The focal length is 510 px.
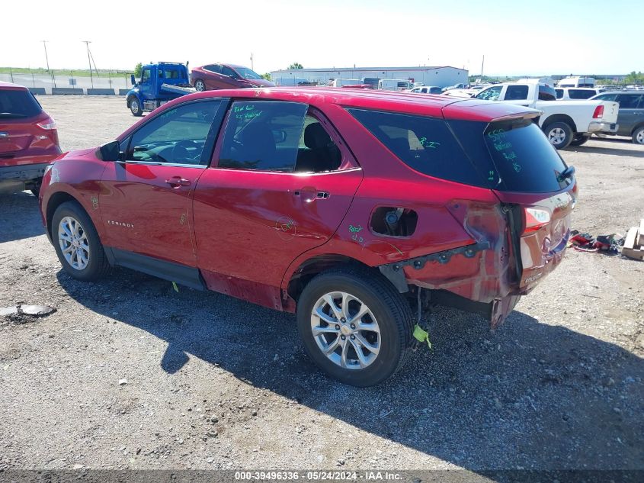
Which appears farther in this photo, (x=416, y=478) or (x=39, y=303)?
(x=39, y=303)

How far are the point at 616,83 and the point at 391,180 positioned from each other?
7090cm

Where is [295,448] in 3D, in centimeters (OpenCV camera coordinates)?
(-15, 120, 295)

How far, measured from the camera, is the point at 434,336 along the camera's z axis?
4.17m

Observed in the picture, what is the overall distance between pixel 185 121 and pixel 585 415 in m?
3.74

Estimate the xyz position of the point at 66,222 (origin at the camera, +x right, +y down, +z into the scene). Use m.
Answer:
(-2.55, -0.19, 5.07)

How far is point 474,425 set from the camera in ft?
10.2

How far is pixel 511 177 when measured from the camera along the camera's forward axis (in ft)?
9.96

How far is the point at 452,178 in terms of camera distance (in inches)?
120

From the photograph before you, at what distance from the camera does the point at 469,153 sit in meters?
3.06

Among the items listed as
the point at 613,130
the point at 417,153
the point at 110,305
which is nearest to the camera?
the point at 417,153

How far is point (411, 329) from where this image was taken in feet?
10.7

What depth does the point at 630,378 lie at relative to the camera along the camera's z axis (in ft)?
11.8

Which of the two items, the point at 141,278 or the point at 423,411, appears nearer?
the point at 423,411

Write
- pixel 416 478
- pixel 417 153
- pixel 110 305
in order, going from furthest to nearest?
pixel 110 305, pixel 417 153, pixel 416 478

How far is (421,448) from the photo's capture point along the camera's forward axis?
2938 millimetres

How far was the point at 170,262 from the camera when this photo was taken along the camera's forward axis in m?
4.34

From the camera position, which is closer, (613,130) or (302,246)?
(302,246)

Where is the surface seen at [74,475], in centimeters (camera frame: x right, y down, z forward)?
(-133, 126, 273)

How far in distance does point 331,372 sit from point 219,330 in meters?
1.16

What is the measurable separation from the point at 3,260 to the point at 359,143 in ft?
15.4

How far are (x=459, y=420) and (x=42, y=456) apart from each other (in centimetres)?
246

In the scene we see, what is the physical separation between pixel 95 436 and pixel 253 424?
933 mm
